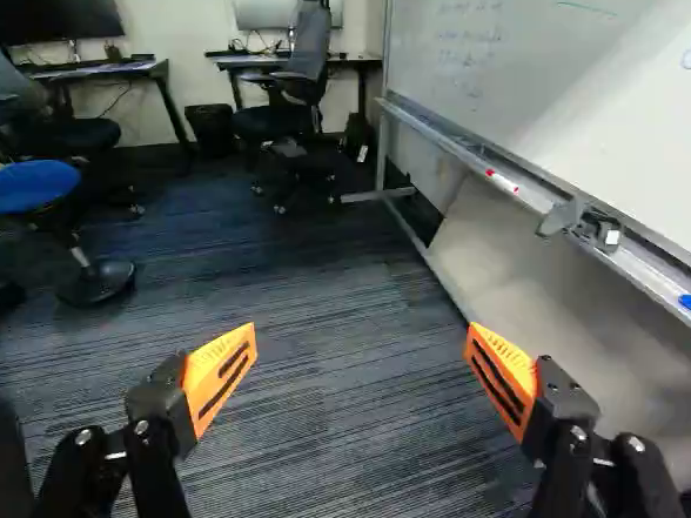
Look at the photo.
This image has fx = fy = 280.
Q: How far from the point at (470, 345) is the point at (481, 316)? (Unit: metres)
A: around 1.093 m
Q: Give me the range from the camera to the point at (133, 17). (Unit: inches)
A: around 83.7 in
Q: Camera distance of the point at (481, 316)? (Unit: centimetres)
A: around 113.7 cm
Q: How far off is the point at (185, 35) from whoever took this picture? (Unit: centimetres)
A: around 226.4 cm
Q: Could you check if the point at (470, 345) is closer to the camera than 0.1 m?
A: nope
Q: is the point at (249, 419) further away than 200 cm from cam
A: nope
